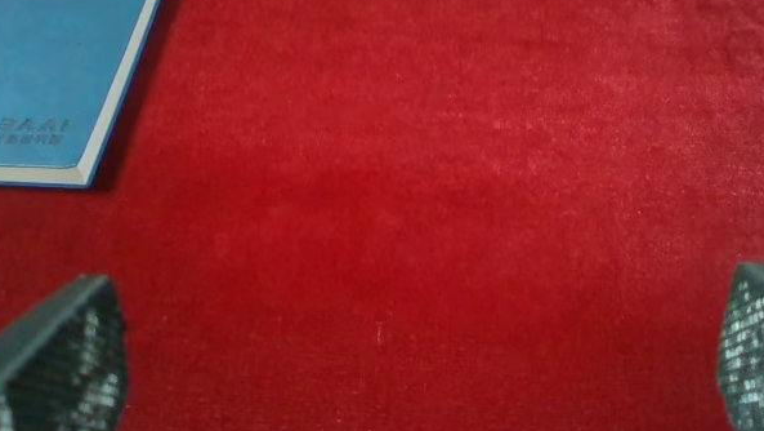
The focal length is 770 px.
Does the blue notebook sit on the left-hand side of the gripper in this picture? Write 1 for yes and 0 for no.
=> 1
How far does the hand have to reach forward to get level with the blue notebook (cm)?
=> ~36.0 cm
